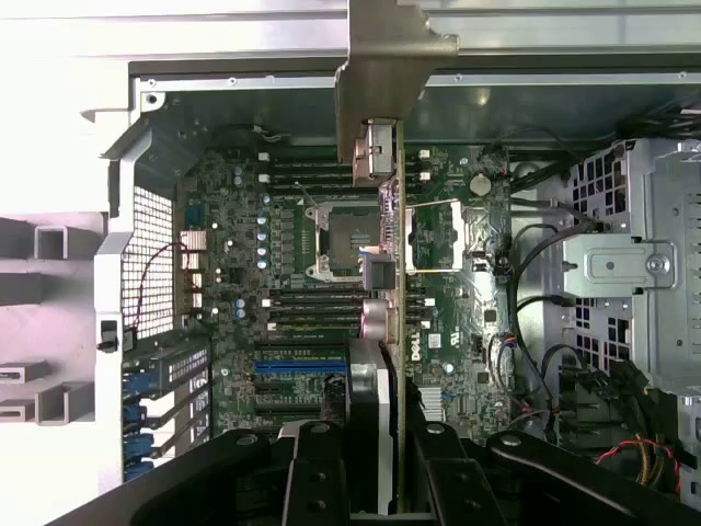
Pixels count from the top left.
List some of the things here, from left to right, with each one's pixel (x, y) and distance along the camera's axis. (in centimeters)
- gray plastic block: [50, 242], 39.2 cm
- gray plastic block: [64, 403], 40.2 cm
- green motherboard: [279, 292], 40.4 cm
- black cable: [538, 176], 41.9 cm
- black cable: [559, 300], 41.5 cm
- black cable: [582, 217], 39.4 cm
- black cable: [589, 226], 34.4 cm

